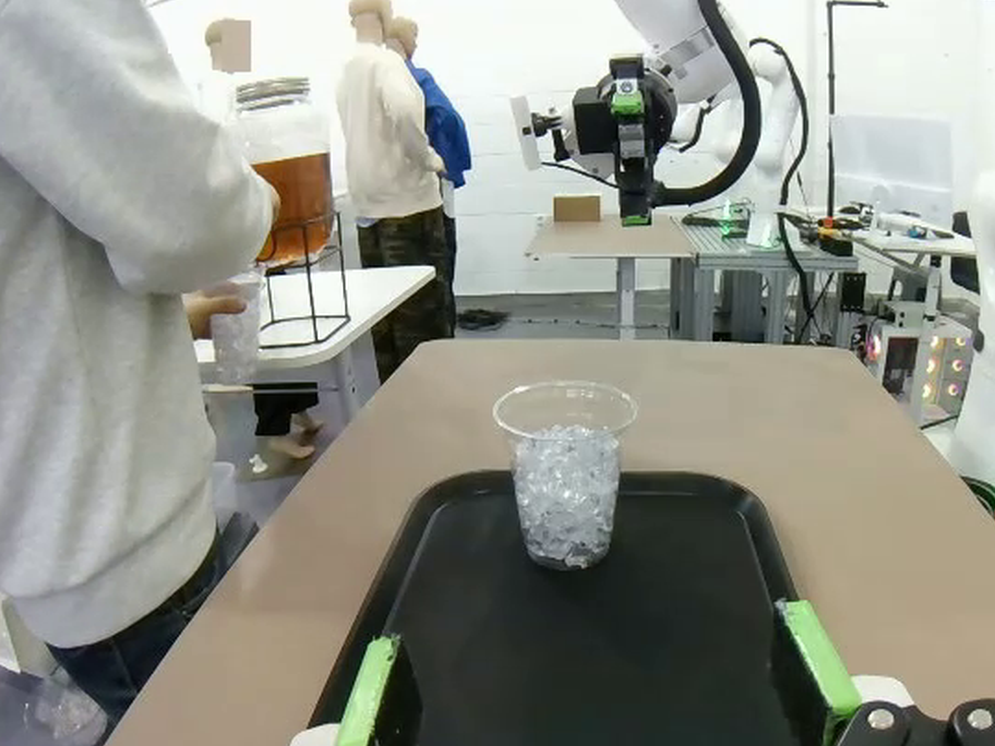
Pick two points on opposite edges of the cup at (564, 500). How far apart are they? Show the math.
Physical size ≈ 12.7 cm
Edge pixels: (564, 381), (564, 569)
Apparent size = 569 − 381 = 188 px
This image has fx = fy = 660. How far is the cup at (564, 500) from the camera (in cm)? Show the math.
Depth = focal length × physical size ÷ apparent size = 660 × 12.7 ÷ 188 = 44.6 cm
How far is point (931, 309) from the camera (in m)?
2.577
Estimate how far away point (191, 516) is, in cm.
49.8
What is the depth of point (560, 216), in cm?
301.4
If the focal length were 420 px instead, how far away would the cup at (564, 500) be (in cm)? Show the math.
Depth = focal length × physical size ÷ apparent size = 420 × 12.7 ÷ 188 = 28.4 cm
